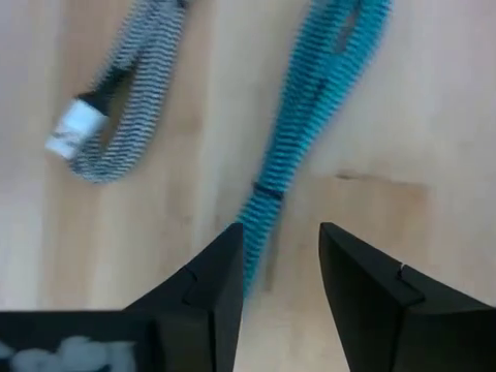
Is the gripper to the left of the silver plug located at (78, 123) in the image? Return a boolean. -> false
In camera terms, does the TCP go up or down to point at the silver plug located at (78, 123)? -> up
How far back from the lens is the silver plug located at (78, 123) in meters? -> 0.128 meters
